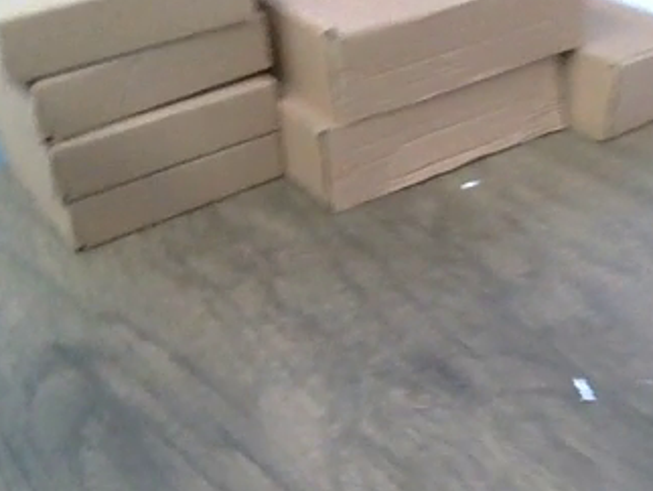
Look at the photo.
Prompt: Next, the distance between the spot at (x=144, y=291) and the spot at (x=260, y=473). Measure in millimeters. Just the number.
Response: 147

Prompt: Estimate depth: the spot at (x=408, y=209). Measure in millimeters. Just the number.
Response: 474

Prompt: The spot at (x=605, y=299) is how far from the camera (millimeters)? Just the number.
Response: 391

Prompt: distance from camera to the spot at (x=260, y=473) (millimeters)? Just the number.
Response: 319

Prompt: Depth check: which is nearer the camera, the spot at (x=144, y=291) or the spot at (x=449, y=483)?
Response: spot at (x=449, y=483)

